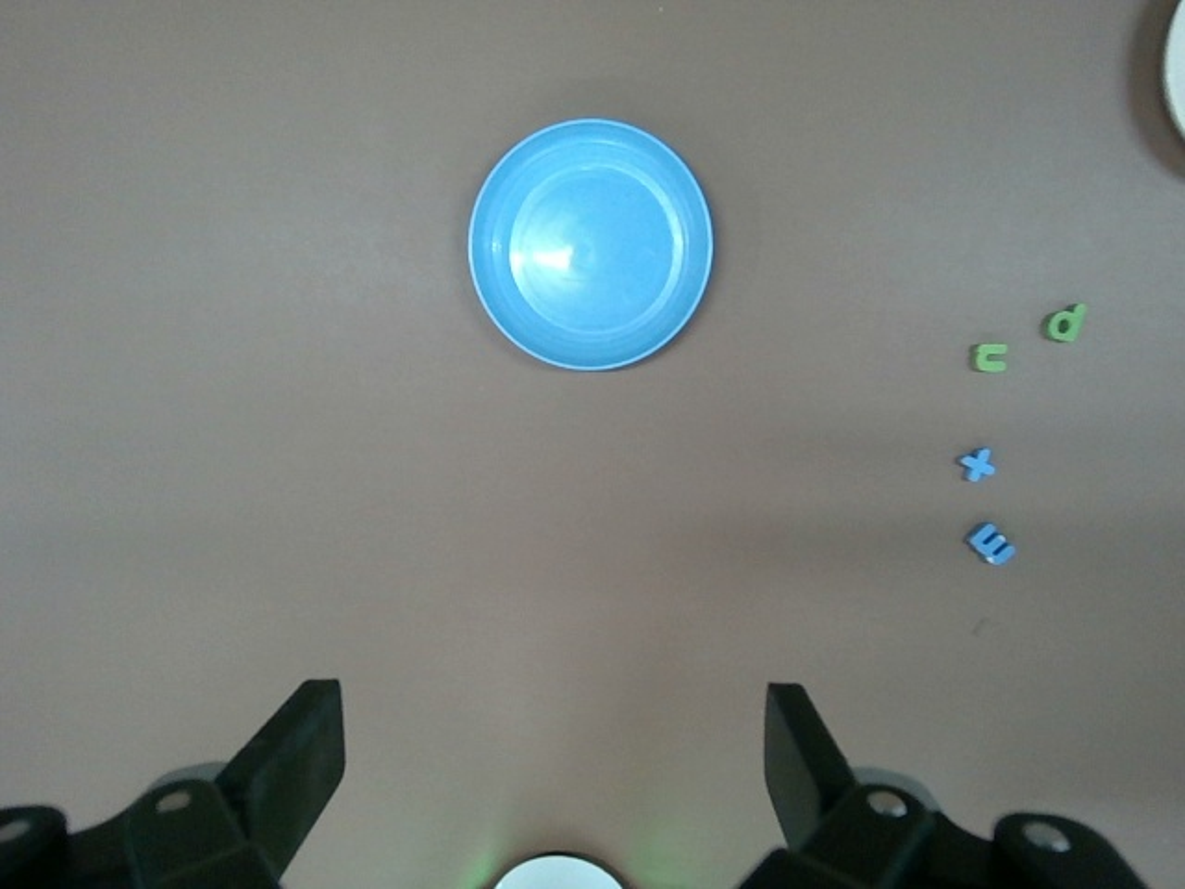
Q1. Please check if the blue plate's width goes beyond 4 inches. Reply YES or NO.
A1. YES

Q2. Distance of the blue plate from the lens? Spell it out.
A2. twenty-four inches

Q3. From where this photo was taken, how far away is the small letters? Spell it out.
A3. twenty-four inches

